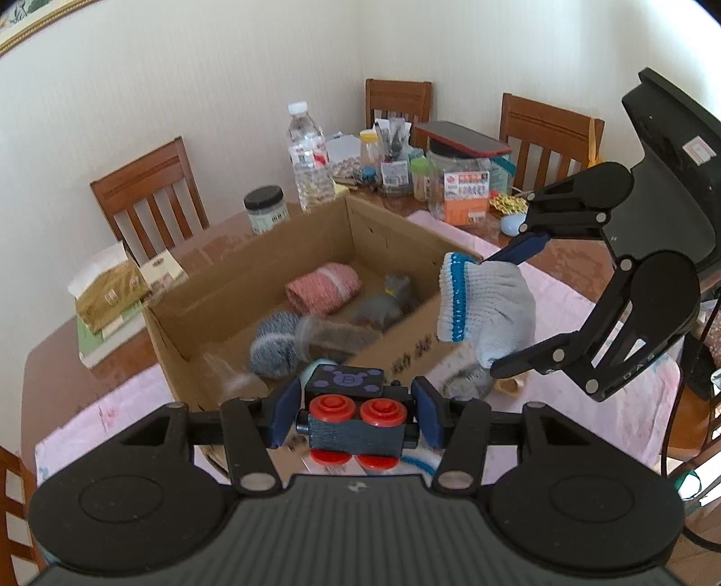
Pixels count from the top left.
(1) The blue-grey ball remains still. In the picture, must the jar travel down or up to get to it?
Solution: Down.
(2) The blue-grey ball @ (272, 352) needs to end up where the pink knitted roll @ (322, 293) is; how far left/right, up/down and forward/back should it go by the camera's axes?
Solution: Right 45 millimeters, then up 62 millimeters, then forward 71 millimeters.
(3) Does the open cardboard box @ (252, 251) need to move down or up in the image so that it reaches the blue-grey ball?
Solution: Down.
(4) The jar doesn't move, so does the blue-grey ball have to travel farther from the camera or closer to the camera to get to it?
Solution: Farther.
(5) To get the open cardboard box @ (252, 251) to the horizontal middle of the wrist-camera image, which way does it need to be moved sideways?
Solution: Right.
